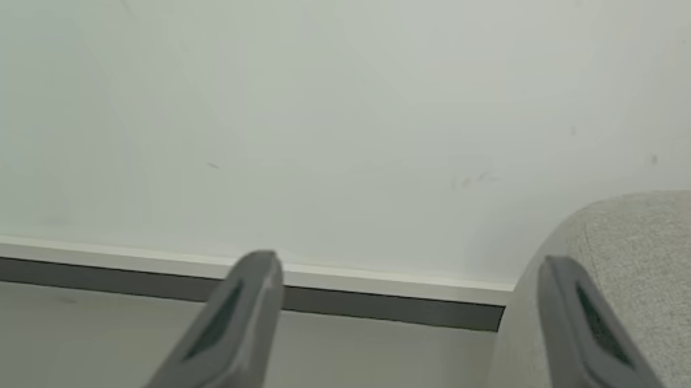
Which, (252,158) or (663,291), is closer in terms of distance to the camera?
(663,291)

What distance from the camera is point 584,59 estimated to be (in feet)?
2.101

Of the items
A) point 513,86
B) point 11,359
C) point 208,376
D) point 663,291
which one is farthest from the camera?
point 11,359

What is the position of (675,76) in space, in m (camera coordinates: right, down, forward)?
(0.332, -0.120, 0.631)

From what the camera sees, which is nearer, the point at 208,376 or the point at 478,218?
the point at 208,376

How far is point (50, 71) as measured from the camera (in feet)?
2.467

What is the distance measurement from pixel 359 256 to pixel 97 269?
342mm

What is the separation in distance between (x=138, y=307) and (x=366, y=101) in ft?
1.348

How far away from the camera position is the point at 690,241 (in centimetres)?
37.1

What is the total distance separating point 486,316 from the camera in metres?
0.800

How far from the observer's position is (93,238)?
0.852m

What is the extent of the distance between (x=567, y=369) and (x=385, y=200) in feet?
2.204

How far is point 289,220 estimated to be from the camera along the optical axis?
0.792m

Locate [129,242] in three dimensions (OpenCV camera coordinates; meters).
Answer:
(-0.270, 0.062, 0.847)

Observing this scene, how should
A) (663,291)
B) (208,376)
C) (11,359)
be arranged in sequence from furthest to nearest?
(11,359) > (663,291) > (208,376)

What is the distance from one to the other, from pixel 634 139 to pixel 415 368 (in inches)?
14.26

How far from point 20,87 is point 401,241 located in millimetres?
459

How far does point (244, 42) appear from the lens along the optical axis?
0.696m

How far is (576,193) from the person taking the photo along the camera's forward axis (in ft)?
2.310

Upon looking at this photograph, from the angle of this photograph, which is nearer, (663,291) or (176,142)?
(663,291)

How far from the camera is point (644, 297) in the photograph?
341 millimetres

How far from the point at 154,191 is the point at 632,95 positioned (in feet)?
1.813

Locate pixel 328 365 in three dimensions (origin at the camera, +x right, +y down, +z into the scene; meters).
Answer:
(-0.021, 0.205, 0.773)
